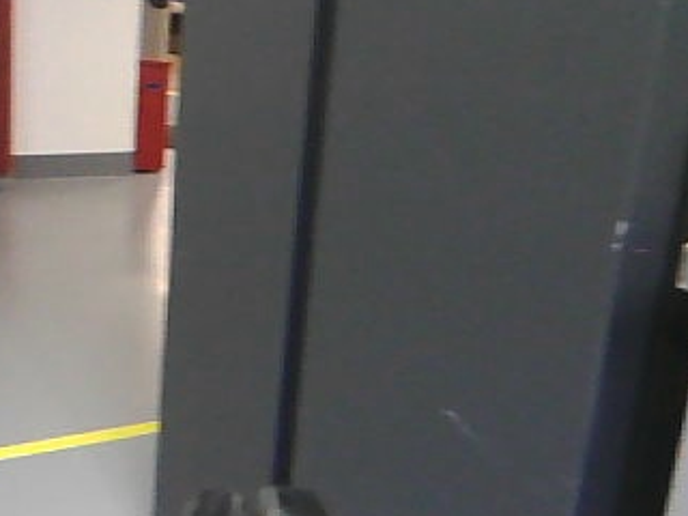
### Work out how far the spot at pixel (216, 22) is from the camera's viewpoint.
about 156.8 centimeters

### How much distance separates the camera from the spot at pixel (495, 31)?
about 110.1 centimeters

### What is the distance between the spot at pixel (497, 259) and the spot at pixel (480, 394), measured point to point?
about 14.8 centimeters

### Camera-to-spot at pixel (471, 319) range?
about 115.6 centimeters

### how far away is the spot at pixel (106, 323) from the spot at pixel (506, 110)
about 220.5 centimeters

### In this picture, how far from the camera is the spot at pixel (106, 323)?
about 309.7 centimeters

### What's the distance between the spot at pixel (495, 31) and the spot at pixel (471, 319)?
about 29.8 centimeters

